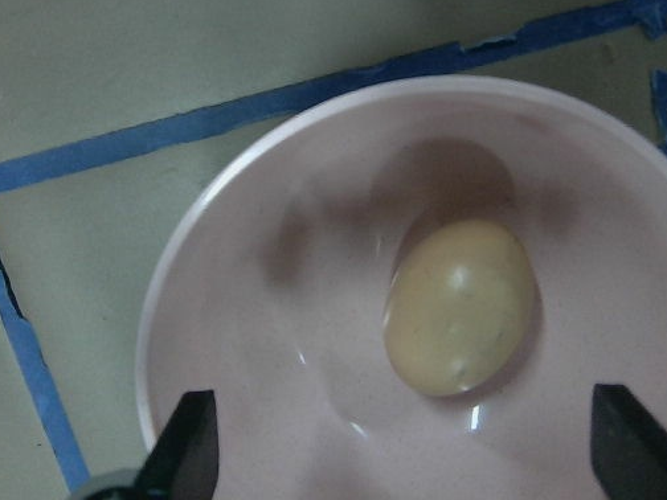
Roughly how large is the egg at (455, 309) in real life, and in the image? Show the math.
Real size ≈ 5.5 cm
Edges: (394, 370), (521, 244)
Size in the image = √((521 − 394)² + (370 − 244)²) = 179 px
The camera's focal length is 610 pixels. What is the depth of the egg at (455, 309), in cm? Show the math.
Depth = focal length × real size / size in the image = 610 × 5.5 / 179 = 18.7 cm
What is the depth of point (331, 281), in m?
0.205
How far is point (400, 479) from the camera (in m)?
0.195
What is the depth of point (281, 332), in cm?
20.0
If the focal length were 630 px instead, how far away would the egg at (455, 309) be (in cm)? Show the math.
Depth = focal length × real size / size in the image = 630 × 5.5 / 179 = 19.4 cm
